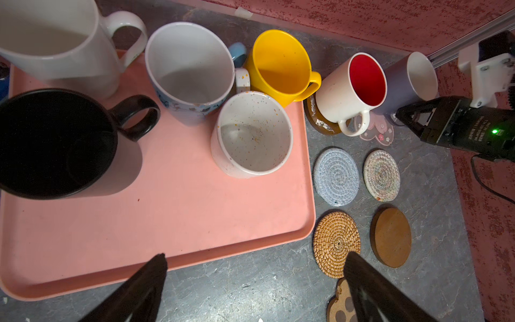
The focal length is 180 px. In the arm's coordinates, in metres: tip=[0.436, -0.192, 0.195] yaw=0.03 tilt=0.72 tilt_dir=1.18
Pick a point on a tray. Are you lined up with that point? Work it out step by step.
Tray: at (195, 223)
Spot straight below the gripper: (211, 220)
Offset right in the image ≈ -0.022 m
Offset up in the image ≈ -0.001 m
Image right, in the arm's axes = (cos(yaw), sin(yaw)) = (cos(0.03), sin(0.03)) = (1.000, 0.030)
Image up, in the arm's axes = (-sin(yaw), cos(yaw)) = (-0.030, 1.000)
Move = offset right * image right + offset up * image up = -0.022 * (1.000, 0.030) + (-0.001) * (-0.030, 1.000) = (-0.022, -0.002) m
Goal = tip + move = (0.436, -0.192) + (-0.022, -0.002) = (0.414, -0.194) m
Length of the move = sqrt((-0.022)^2 + (-0.002)^2) = 0.022 m
Lined up (within 0.02 m)? 0.022 >= 0.02, so no
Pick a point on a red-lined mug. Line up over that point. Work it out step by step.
Red-lined mug: at (350, 92)
Spot straight below the gripper: (211, 220)
Offset right in the image ≈ 0.185 m
Offset up in the image ≈ 0.175 m
Image right, in the arm's axes = (cos(yaw), sin(yaw)) = (cos(0.03), sin(0.03)) = (1.000, 0.030)
Image up, in the arm's axes = (-sin(yaw), cos(yaw)) = (-0.030, 1.000)
Move = offset right * image right + offset up * image up = 0.185 * (1.000, 0.030) + 0.175 * (-0.030, 1.000) = (0.180, 0.181) m
Goal = tip + move = (0.436, -0.192) + (0.180, 0.181) = (0.616, -0.011) m
Length of the move = sqrt(0.180^2 + 0.181^2) = 0.255 m
Lined up to begin with (within 0.02 m)? 0.255 >= 0.02, so no
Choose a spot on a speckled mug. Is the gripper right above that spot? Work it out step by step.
Speckled mug: at (252, 133)
Spot straight below the gripper: (211, 220)
Offset right in the image ≈ 0.058 m
Offset up in the image ≈ 0.123 m
Image right, in the arm's axes = (cos(yaw), sin(yaw)) = (cos(0.03), sin(0.03)) = (1.000, 0.030)
Image up, in the arm's axes = (-sin(yaw), cos(yaw)) = (-0.030, 1.000)
Move = offset right * image right + offset up * image up = 0.058 * (1.000, 0.030) + 0.123 * (-0.030, 1.000) = (0.054, 0.125) m
Goal = tip + move = (0.436, -0.192) + (0.054, 0.125) = (0.490, -0.067) m
Length of the move = sqrt(0.054^2 + 0.125^2) = 0.136 m
Lined up (within 0.02 m)? 0.136 >= 0.02, so no
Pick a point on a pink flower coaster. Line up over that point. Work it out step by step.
Pink flower coaster: at (377, 133)
Spot straight below the gripper: (211, 220)
Offset right in the image ≈ 0.359 m
Offset up in the image ≈ 0.159 m
Image right, in the arm's axes = (cos(yaw), sin(yaw)) = (cos(0.03), sin(0.03)) = (1.000, 0.030)
Image up, in the arm's axes = (-sin(yaw), cos(yaw)) = (-0.030, 1.000)
Move = offset right * image right + offset up * image up = 0.359 * (1.000, 0.030) + 0.159 * (-0.030, 1.000) = (0.354, 0.170) m
Goal = tip + move = (0.436, -0.192) + (0.354, 0.170) = (0.790, -0.022) m
Length of the move = sqrt(0.354^2 + 0.170^2) = 0.393 m
Lined up to begin with (within 0.02 m)? 0.393 >= 0.02, so no
